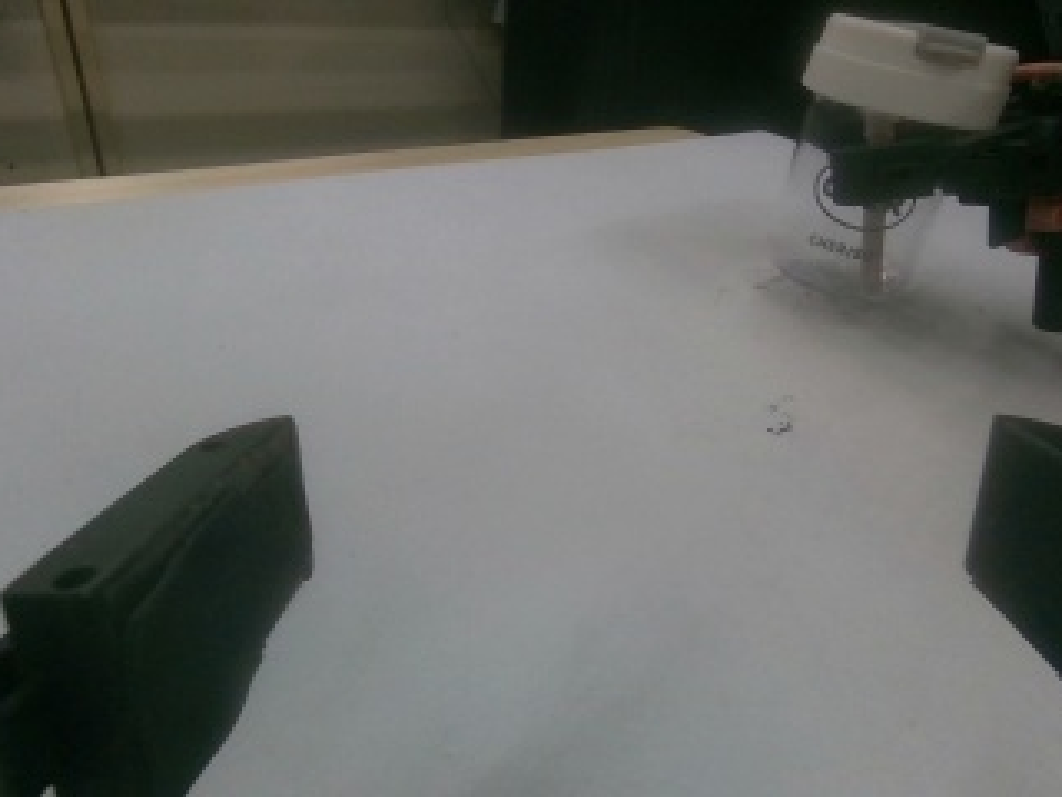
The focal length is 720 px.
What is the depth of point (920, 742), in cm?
16.3
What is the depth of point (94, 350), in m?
0.25
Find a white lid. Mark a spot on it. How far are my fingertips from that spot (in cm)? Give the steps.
Where the fingertips would meet: at (629, 446), depth ≈ 11.4 cm
White lid: at (920, 74), depth ≈ 28.2 cm
Ahead = object depth - fingertip depth = 28.2 - 11.4 = 16.8 cm
Right of the fingertips ≈ 12.9 cm
Down from the fingertips ≈ -13.5 cm
Total distance = √(ahead² + right² + down²) = √(16.8² + 12.9² + (-13.5)²) = 25.1 cm
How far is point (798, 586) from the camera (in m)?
0.20
